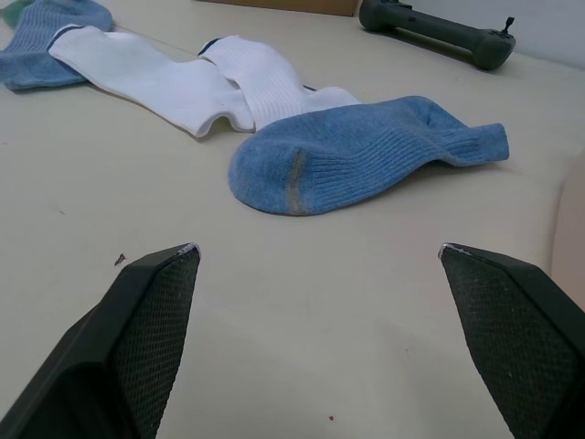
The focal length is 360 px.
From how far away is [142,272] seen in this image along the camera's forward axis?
73mm

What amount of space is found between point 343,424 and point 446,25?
0.486 metres

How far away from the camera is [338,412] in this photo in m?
0.119

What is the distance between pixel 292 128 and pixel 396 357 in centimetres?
15.2

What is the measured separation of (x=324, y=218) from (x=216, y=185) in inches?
2.51

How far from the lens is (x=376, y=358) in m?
0.135

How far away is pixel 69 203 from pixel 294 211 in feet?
0.372

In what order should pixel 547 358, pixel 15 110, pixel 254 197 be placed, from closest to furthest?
pixel 547 358 < pixel 254 197 < pixel 15 110

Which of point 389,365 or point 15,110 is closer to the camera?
point 389,365

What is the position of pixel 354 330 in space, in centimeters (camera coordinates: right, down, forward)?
(2.5, 4.4, 14.4)

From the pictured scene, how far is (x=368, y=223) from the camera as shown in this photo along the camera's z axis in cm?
19.5

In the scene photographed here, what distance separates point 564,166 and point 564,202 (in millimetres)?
78

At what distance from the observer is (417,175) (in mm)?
236

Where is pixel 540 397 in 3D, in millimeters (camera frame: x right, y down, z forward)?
(44, 32, 63)

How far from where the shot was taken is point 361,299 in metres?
0.157

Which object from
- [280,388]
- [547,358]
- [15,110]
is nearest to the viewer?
[547,358]

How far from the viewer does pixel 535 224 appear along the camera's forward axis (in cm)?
21.4

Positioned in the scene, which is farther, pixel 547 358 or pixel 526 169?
pixel 526 169

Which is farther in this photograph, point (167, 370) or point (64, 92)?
point (64, 92)

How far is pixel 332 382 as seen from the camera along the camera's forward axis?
0.417ft

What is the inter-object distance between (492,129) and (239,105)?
181 mm

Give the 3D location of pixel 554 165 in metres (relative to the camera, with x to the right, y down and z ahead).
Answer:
(0.202, -0.042, 0.273)

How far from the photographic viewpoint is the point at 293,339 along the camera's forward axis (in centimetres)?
13.8
